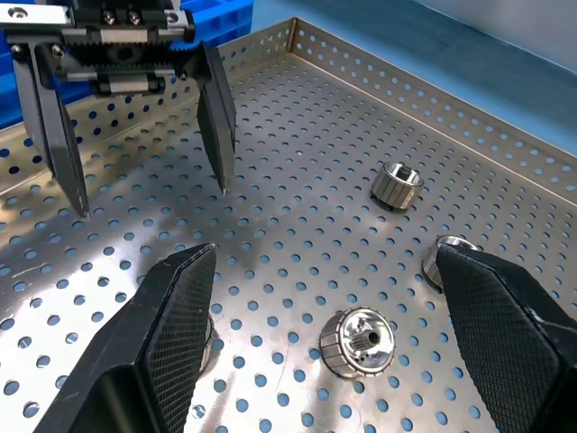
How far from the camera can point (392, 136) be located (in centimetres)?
35.0

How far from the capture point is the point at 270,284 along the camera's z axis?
0.722 ft

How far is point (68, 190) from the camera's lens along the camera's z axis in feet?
0.475

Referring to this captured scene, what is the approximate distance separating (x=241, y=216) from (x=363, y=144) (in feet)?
0.494

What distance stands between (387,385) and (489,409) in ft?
0.430

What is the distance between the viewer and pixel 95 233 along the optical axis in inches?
8.54

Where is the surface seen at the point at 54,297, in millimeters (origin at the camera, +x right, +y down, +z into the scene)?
(-123, 42, 188)

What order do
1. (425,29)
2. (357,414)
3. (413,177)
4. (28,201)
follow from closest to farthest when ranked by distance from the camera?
(357,414)
(28,201)
(413,177)
(425,29)

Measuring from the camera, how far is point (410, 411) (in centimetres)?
18.8

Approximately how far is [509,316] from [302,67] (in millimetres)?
384

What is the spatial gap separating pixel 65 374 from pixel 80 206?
0.085m

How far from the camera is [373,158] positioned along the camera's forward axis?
0.323m

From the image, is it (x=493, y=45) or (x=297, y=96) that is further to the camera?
(x=493, y=45)

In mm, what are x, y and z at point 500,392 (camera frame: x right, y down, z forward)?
(43, 35, 71)

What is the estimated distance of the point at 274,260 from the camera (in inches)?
9.14

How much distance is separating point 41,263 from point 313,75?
1.045ft

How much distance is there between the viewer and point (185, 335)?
7.5cm

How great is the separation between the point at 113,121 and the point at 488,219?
314mm

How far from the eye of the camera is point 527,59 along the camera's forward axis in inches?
20.79

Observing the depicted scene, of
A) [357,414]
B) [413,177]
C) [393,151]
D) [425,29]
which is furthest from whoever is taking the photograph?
[425,29]

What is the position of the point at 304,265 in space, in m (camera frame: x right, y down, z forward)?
(0.012, 0.031, 0.234)

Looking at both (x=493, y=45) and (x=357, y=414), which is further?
(x=493, y=45)

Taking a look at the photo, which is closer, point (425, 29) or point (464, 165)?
point (464, 165)
